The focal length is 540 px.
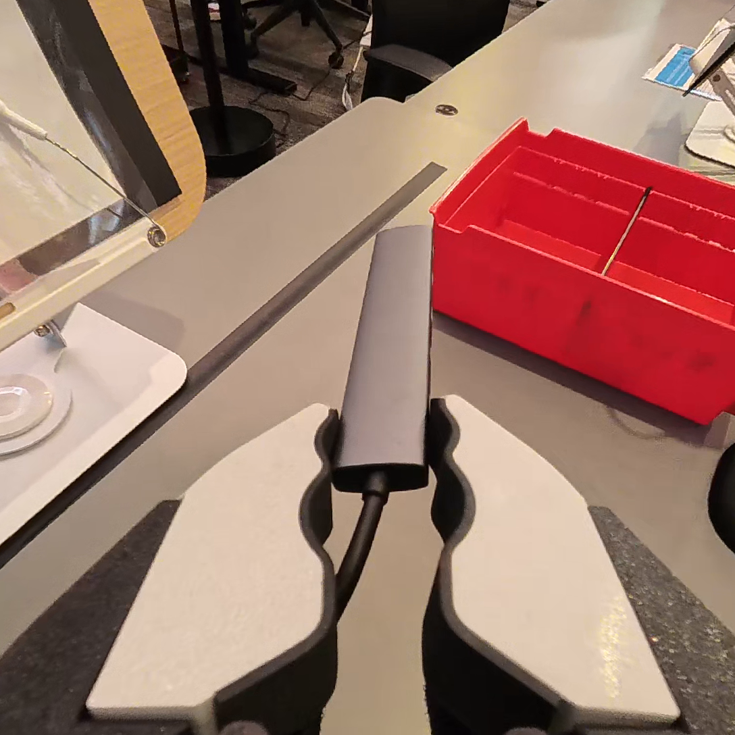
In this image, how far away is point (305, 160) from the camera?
2.341 ft

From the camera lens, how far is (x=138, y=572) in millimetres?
77

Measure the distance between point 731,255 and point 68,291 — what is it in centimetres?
56.6

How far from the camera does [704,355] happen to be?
0.400 meters

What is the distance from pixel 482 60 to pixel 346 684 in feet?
3.527

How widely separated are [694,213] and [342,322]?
35.6cm

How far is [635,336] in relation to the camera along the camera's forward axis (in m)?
0.424

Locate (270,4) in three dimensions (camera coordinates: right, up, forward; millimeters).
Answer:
(-441, 1659, 2879)

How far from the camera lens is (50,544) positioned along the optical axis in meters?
0.349

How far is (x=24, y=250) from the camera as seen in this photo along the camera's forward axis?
30.3 centimetres

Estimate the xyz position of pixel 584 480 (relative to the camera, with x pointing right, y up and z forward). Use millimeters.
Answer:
(169, -91, 404)

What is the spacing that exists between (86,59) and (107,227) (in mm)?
84

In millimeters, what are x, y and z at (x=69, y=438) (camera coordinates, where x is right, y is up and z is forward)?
(-216, -57, 405)

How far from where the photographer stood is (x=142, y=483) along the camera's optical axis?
384mm

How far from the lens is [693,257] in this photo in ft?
1.821

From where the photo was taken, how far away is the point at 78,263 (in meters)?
0.318
